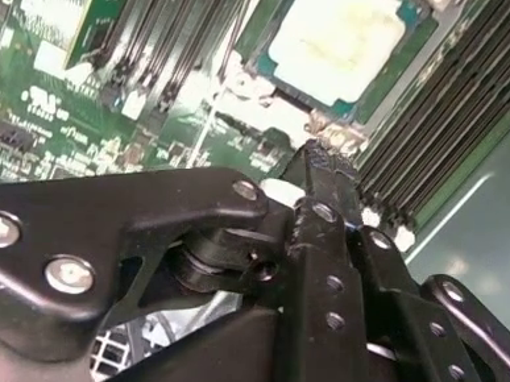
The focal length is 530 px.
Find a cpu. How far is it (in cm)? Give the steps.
Position in the image: (340, 30)
Opposite edges: (290, 5), (383, 65)
Size in the image = √((383 - 290)² + (65 - 5)²) = 111 px
Real size ≈ 4.4 cm
Depth = focal length · real size / size in the image = 530 · 4.4 / 111 = 21.0 cm
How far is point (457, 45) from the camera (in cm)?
21.2
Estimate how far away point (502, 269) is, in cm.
20.3
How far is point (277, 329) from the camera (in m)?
0.08
